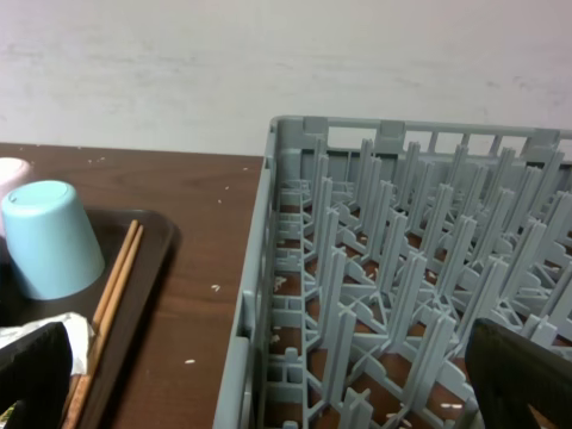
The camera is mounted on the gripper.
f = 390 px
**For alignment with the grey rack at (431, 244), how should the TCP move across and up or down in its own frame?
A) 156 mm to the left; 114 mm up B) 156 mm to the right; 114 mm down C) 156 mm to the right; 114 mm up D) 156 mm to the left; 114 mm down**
B) 156 mm to the right; 114 mm down

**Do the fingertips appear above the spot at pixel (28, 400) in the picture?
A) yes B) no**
A) yes

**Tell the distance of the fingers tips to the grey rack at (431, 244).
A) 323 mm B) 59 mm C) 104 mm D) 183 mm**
A) 323 mm

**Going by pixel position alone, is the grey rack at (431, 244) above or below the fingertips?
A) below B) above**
B) above

